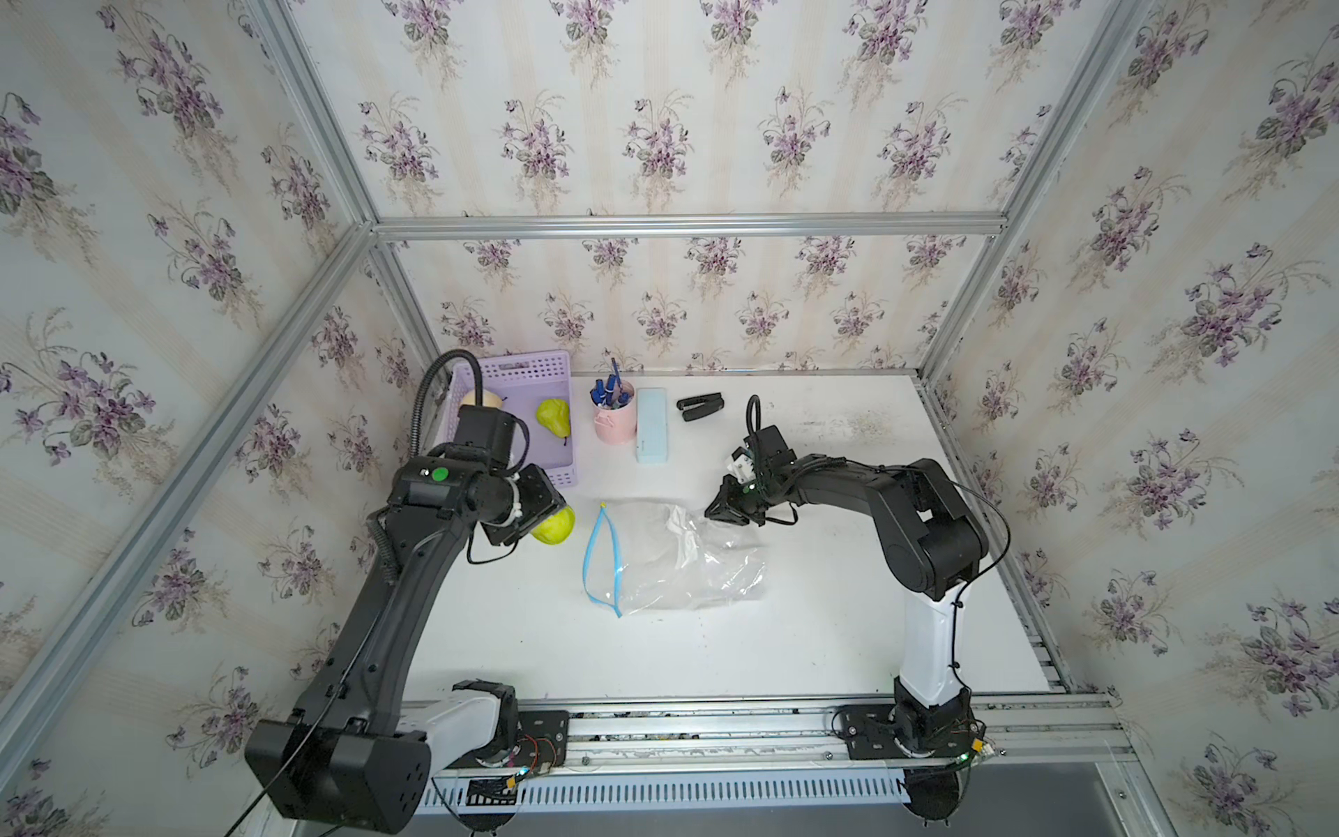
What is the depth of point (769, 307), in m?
1.15
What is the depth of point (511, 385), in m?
1.20
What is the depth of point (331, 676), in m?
0.39
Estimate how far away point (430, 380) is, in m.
0.57
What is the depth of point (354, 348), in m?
0.94
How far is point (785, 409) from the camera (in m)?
1.16
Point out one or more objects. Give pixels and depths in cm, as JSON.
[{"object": "black stapler", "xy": [701, 405], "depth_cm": 113.9}, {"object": "blue pens bundle", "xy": [611, 393], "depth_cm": 107.6}]
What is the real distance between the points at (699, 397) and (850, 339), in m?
0.40
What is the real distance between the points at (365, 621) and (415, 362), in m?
0.88
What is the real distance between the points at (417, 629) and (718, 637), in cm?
53.3
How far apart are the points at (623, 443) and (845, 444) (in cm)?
48.4
